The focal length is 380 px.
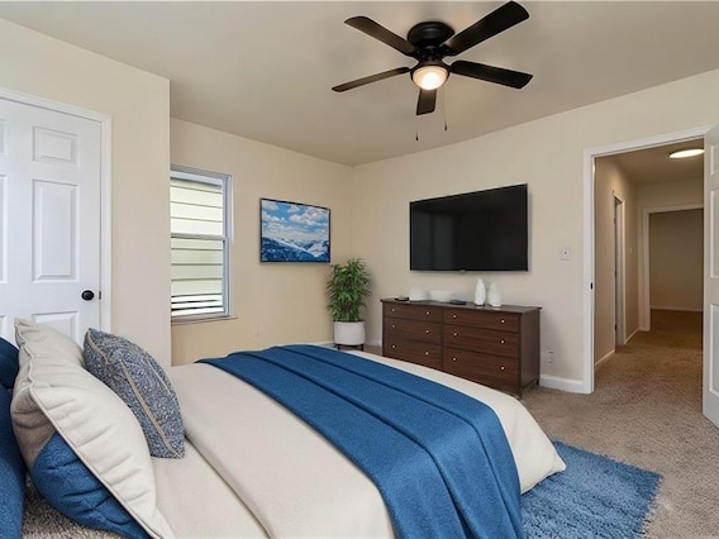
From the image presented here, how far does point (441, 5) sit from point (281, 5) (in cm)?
86

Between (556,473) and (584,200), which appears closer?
(556,473)

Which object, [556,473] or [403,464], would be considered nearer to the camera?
[403,464]

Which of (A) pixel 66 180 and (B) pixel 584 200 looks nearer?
(A) pixel 66 180

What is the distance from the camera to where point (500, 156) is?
3897 mm

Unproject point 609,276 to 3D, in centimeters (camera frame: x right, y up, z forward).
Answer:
(308, -9, 472)

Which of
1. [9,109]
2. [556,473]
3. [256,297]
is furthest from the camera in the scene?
[256,297]

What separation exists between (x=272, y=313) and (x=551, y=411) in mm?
2963

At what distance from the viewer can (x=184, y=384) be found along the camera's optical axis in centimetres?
172

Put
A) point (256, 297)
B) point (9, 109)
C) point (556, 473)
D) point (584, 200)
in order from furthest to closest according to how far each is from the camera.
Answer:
point (256, 297) > point (584, 200) > point (9, 109) > point (556, 473)

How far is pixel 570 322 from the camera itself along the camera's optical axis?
11.3 feet

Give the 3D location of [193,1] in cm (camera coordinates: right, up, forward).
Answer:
(-89, 144, 207)

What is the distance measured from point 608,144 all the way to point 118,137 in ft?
12.5

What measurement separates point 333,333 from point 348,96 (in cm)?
297

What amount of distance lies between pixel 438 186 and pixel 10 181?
12.1 ft

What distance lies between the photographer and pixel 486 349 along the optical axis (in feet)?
10.9

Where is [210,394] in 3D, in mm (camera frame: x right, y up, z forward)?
(-610, -512, 1579)

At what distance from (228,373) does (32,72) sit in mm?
2239

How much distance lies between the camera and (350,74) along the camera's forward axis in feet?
9.18

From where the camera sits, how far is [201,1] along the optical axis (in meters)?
2.06

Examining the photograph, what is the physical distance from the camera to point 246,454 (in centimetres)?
109

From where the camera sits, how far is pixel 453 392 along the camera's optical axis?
157 cm

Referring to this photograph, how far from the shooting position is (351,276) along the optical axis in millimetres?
4868
